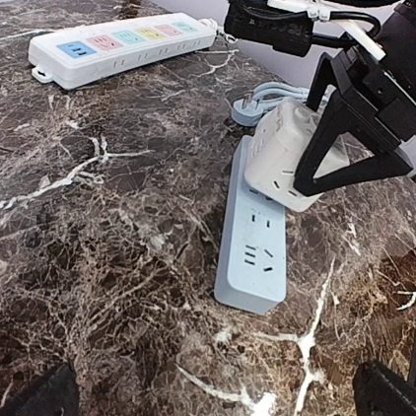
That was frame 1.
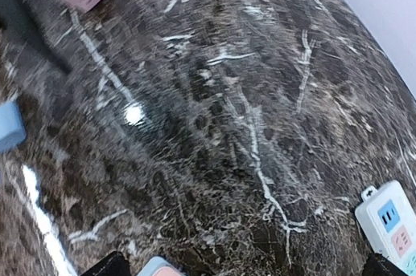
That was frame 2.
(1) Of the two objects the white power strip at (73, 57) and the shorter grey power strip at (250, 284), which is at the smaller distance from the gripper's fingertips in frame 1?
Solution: the shorter grey power strip
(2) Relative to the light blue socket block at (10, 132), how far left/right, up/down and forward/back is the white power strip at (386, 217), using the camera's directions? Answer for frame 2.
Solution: right by 42.8 cm, down by 10.8 cm, forward by 9.4 cm
